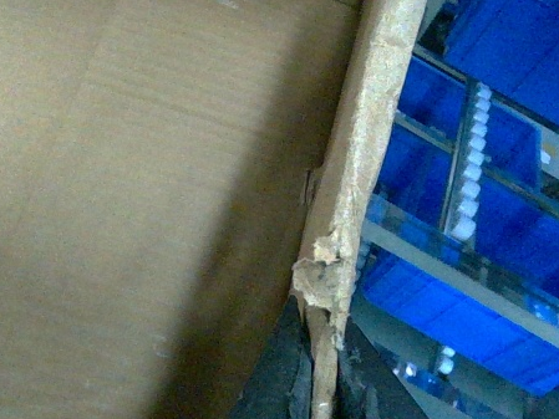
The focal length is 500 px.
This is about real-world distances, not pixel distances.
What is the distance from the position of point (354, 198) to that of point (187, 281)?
180 mm

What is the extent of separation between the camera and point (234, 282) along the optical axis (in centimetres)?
26.0

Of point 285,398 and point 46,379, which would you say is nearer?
point 285,398

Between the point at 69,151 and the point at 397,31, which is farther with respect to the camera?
the point at 69,151

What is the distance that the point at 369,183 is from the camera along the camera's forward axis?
0.313 ft

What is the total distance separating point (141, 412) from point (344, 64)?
0.225 m

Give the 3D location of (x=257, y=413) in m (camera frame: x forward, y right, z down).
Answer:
(0.069, -0.003, 0.028)

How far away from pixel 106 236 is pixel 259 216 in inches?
3.20

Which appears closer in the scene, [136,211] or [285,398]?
[285,398]

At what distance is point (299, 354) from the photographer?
7.9cm

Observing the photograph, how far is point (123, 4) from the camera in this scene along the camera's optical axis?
0.296m

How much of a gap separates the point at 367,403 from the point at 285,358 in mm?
14

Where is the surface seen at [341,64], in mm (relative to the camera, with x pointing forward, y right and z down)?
(306, 38, -90)

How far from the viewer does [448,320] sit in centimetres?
96.0

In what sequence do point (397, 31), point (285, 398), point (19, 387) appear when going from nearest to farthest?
1. point (285, 398)
2. point (397, 31)
3. point (19, 387)

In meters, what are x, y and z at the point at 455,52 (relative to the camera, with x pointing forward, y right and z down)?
(0.866, 0.304, -0.273)

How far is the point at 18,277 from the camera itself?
0.804ft

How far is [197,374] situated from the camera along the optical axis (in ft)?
0.802

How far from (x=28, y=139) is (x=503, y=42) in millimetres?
778

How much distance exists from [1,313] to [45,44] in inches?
6.07

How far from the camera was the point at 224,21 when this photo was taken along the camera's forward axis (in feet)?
0.991

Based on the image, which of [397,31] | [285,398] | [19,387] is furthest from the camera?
[19,387]

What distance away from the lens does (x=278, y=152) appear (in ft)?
0.936
